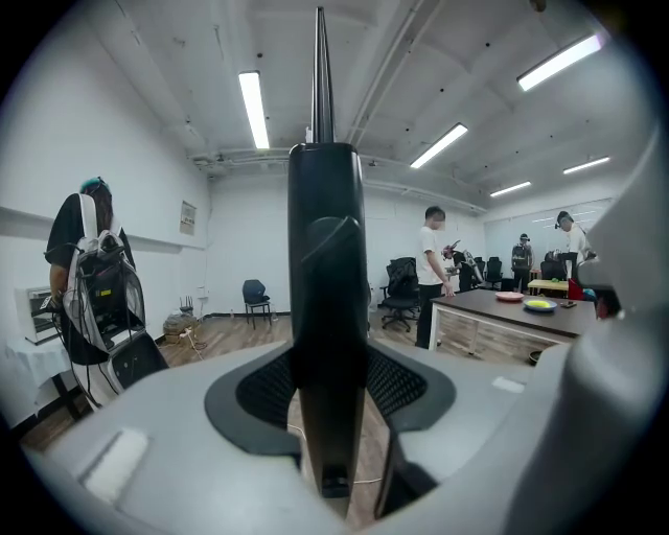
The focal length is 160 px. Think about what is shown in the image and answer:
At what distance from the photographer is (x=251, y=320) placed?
112.17 inches

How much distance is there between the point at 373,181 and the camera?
10.073 feet

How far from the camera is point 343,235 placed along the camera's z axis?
3.00 inches

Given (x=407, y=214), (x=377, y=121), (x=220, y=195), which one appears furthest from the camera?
(x=407, y=214)

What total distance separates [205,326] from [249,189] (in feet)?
9.54

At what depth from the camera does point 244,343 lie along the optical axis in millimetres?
1955

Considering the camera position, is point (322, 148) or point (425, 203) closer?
point (322, 148)

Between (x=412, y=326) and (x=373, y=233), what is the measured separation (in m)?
2.20

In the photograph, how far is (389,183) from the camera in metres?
3.10

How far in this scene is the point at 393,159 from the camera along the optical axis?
129.73 inches

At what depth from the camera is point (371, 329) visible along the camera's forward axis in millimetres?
2493

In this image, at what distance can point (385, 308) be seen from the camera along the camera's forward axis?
3.50 m

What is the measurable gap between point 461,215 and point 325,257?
20.017 ft

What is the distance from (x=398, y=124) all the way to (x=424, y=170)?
5.000 feet

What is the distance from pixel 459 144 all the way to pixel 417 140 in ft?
3.32

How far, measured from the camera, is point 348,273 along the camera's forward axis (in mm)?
78

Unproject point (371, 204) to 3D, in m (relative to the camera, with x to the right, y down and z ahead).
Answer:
(0.965, -1.492, 3.636)

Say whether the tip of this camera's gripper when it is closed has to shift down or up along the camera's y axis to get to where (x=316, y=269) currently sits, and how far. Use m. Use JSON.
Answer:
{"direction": "up", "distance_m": 0.052}

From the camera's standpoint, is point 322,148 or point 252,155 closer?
point 322,148

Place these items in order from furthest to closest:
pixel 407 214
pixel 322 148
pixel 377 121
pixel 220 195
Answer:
pixel 407 214 → pixel 220 195 → pixel 377 121 → pixel 322 148

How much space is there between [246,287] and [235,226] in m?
1.34

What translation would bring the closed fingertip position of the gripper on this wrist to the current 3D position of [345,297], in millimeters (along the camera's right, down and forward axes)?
(-1, -37, -32)

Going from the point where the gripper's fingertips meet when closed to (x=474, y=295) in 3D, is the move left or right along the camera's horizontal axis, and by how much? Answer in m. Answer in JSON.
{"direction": "right", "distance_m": 1.448}

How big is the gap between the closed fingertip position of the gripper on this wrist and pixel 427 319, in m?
1.87

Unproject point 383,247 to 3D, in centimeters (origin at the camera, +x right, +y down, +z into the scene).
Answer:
(122.9, -44.2, 367.3)

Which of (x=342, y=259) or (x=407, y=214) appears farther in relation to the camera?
(x=407, y=214)

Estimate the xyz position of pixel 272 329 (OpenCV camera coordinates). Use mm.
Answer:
(-1008, 1090, 2475)
